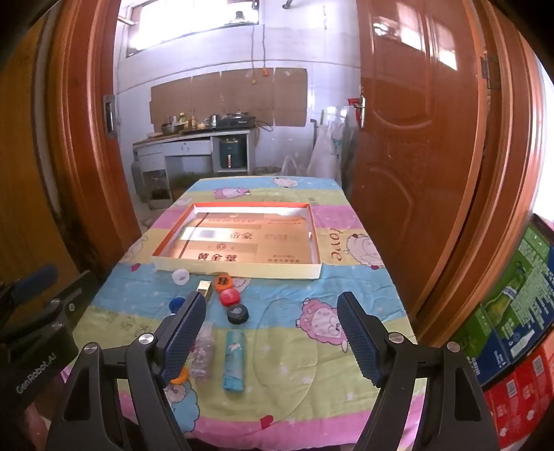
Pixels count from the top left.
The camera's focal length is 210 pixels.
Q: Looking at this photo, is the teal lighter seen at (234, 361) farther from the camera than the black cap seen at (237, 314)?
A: No.
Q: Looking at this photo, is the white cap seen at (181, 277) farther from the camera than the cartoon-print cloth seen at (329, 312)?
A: Yes.
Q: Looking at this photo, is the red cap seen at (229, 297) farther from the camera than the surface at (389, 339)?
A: Yes.
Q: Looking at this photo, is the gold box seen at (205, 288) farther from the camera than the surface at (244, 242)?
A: No.
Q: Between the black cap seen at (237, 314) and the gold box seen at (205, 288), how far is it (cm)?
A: 7.0 centimeters.
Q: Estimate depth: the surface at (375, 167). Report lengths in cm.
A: 88.9 centimeters.
